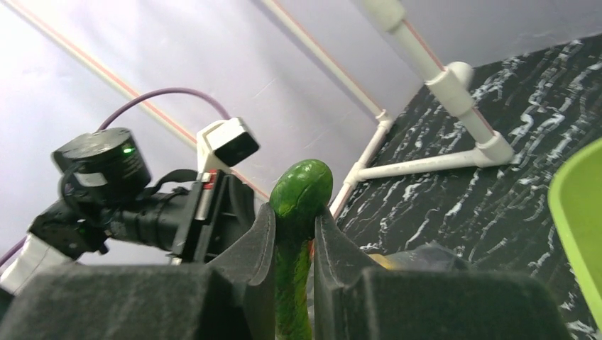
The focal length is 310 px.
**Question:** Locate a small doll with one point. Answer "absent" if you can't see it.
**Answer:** absent

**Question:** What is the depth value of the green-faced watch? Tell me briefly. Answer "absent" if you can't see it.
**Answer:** absent

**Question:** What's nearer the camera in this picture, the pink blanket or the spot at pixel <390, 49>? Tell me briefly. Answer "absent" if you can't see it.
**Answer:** absent

**Question:** how far away is the spot at pixel <556, 38> from the spot at pixel <403, 288>
Tell me briefly.
**Answer:** ~69.7 cm

